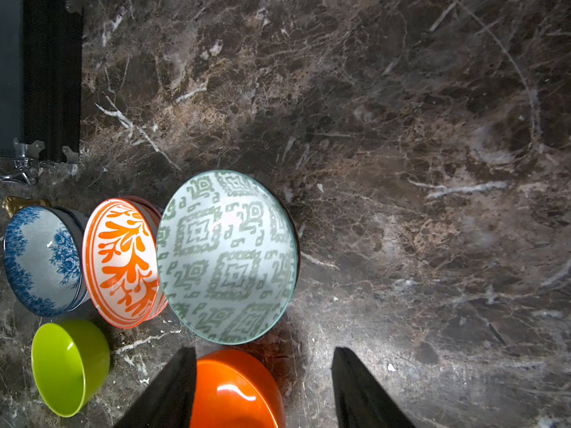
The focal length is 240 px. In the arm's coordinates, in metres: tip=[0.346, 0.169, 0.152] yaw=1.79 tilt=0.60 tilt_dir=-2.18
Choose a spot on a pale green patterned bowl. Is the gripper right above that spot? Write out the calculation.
Pale green patterned bowl: pixel (227, 244)
Going straight down, the gripper lands at: (326, 273)
Offset right in the image ≈ -0.086 m
Offset up in the image ≈ 0.023 m
Image right, in the arm's axes = (cos(yaw), sin(yaw)) = (cos(1.79), sin(1.79)) = (-0.217, 0.976)
Image up, in the arm's axes = (-sin(yaw), cos(yaw)) = (-0.976, -0.217)
Move = offset right × image right + offset up × image up = -0.086 × (-0.217, 0.976) + 0.023 × (-0.976, -0.217) = (-0.004, -0.089) m
New position = tip + move = (0.346, 0.169) + (-0.004, -0.089) = (0.342, 0.080) m
Distance to move = √((-0.004)² + (-0.089)²) = 0.089 m
Lined up (within 0.02 m)? 0.089 ≥ 0.02, so no
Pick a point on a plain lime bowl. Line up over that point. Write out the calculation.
Plain lime bowl: pixel (67, 379)
Going straight down, the gripper lands at: (326, 273)
Offset right in the image ≈ -0.352 m
Offset up in the image ≈ -0.175 m
Image right, in the arm's axes = (cos(yaw), sin(yaw)) = (cos(1.79), sin(1.79)) = (-0.217, 0.976)
Image up, in the arm's axes = (-sin(yaw), cos(yaw)) = (-0.976, -0.217)
Move = offset right × image right + offset up × image up = -0.352 × (-0.217, 0.976) + (-0.175) × (-0.976, -0.217) = (0.247, -0.306) m
New position = tip + move = (0.346, 0.169) + (0.247, -0.306) = (0.593, -0.137) m
Distance to move = √(0.247² + (-0.306)²) = 0.393 m
Lined up to begin with (within 0.02 m)? 0.393 ≥ 0.02, so no
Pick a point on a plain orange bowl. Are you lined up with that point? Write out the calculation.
Plain orange bowl: pixel (239, 398)
Going straight down, the gripper lands at: (326, 273)
Offset right in the image ≈ -0.086 m
Offset up in the image ≈ -0.132 m
Image right, in the arm's axes = (cos(yaw), sin(yaw)) = (cos(1.79), sin(1.79)) = (-0.217, 0.976)
Image up, in the arm's axes = (-sin(yaw), cos(yaw)) = (-0.976, -0.217)
Move = offset right × image right + offset up × image up = -0.086 × (-0.217, 0.976) + (-0.132) × (-0.976, -0.217) = (0.147, -0.055) m
New position = tip + move = (0.346, 0.169) + (0.147, -0.055) = (0.493, 0.114) m
Distance to move = √(0.147² + (-0.055)²) = 0.157 m
Lined up (within 0.02 m)? 0.157 ≥ 0.02, so no
